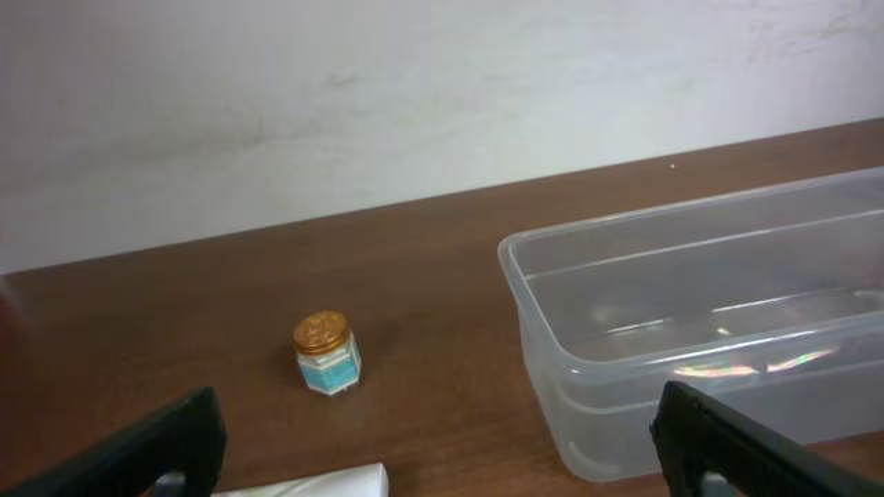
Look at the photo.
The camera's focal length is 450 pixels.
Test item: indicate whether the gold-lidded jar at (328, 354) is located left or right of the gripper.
From what I can see, left.
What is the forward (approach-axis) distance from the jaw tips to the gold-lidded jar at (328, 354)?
Estimated 0.179 m.
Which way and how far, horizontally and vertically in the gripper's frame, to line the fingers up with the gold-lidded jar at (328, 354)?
You'd move 0.081 m to the left and 0.132 m down.
